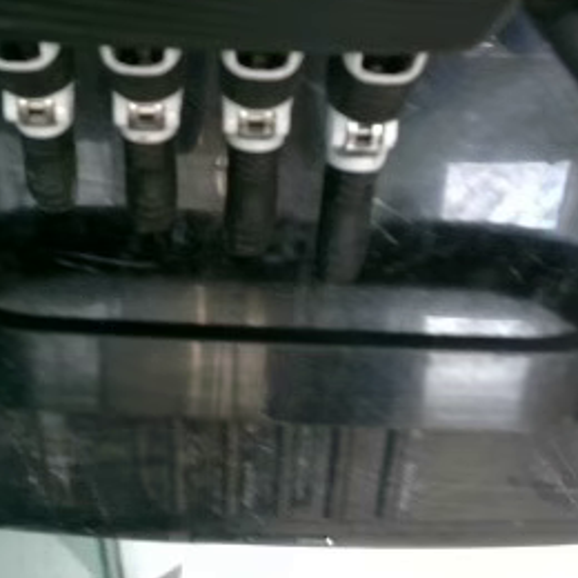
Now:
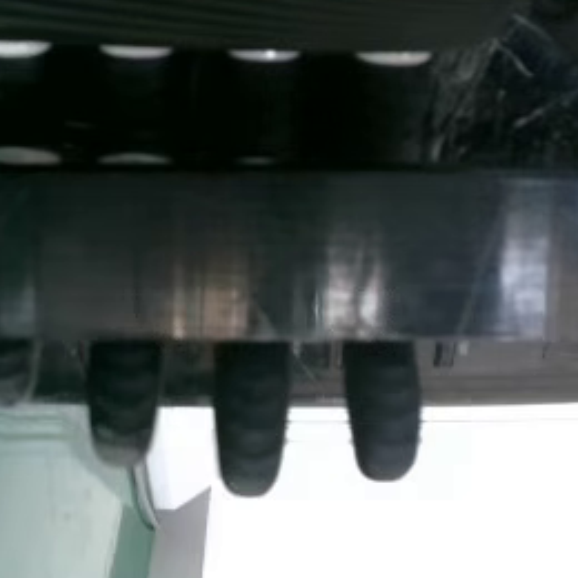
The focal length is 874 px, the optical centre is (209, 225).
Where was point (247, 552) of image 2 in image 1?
out of view
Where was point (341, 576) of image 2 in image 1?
out of view
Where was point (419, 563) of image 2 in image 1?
out of view
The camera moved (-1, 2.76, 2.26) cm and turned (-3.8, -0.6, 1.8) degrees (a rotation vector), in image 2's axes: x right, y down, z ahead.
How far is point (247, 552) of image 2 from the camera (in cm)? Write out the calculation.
In image 1: out of view, so can't triangulate
Estimated depth ~ 98.8 cm
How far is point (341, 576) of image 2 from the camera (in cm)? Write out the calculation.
In image 1: out of view, so can't triangulate
Estimated depth ~ 100.5 cm
